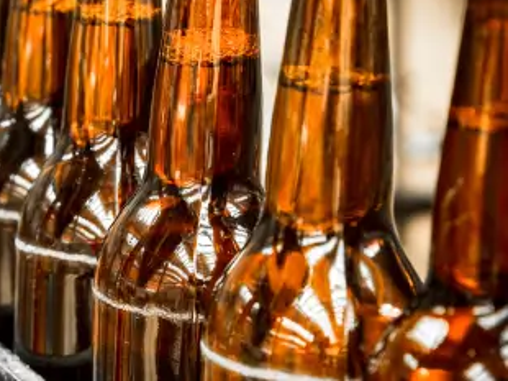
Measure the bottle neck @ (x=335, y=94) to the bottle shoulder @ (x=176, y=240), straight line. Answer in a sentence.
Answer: The estimated distance from the bottle shoulder @ (x=176, y=240) to the bottle neck @ (x=335, y=94) is 4in.
